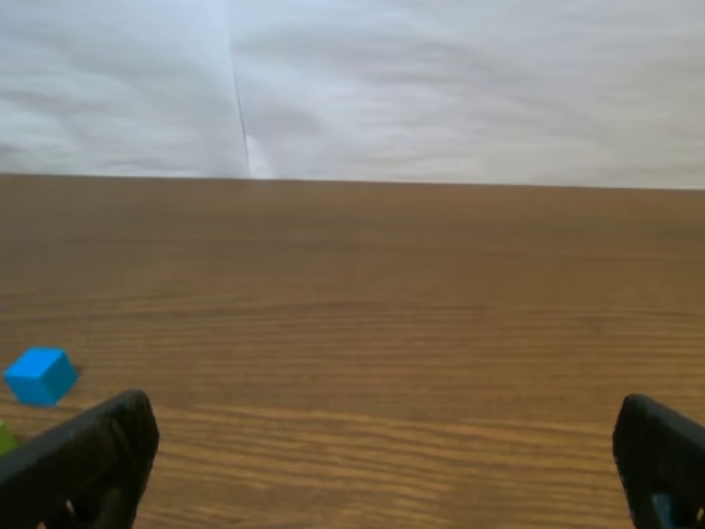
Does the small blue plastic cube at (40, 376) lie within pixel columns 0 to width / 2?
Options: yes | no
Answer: yes
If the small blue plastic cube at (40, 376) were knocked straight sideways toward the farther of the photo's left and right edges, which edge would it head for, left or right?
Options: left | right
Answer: right
